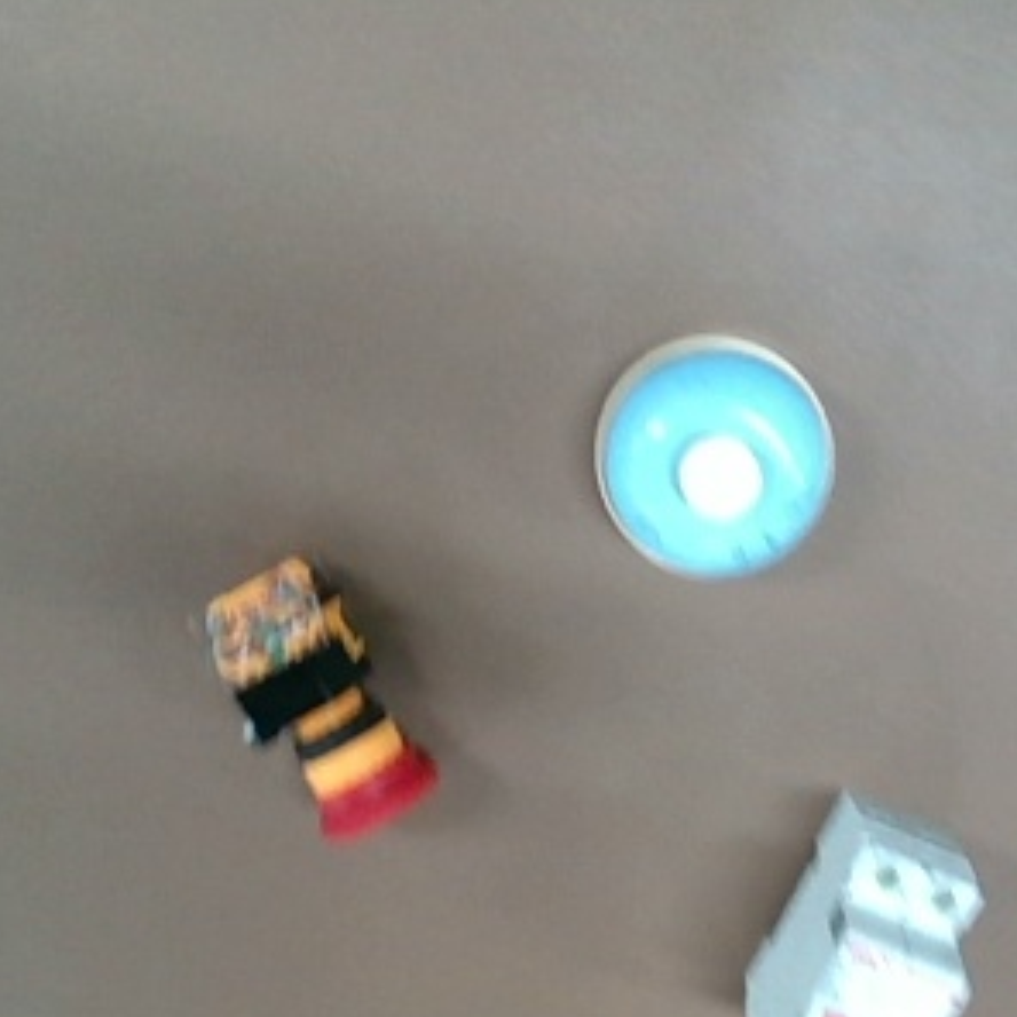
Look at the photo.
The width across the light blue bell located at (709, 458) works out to 6.1 cm.
